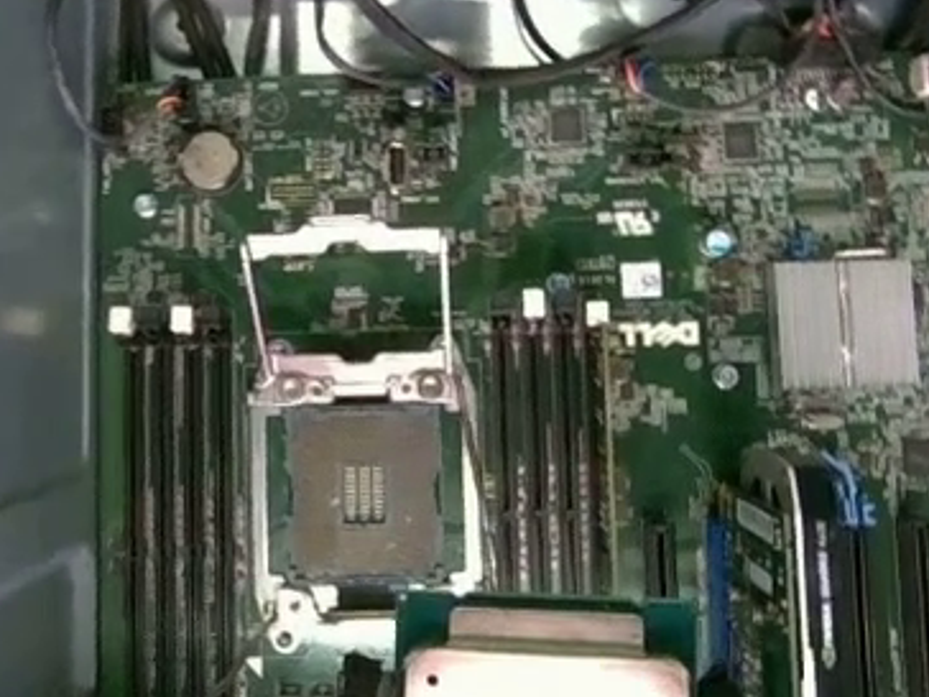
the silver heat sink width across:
4.4 cm
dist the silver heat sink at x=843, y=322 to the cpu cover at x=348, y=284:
16.3 cm
